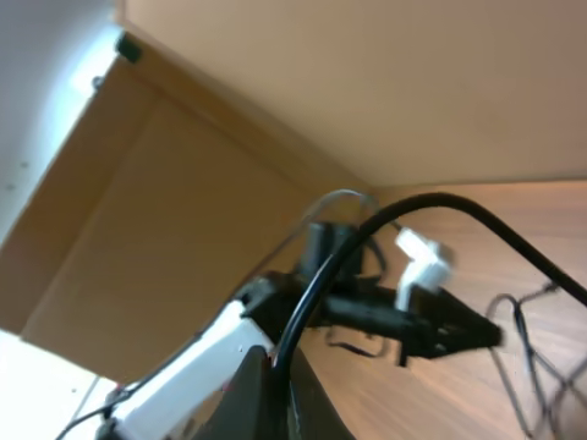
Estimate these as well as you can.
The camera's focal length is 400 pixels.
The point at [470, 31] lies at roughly 469 mm from the camera.
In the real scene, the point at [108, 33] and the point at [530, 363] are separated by 2429 mm, point to point.
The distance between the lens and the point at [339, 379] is 829 mm.
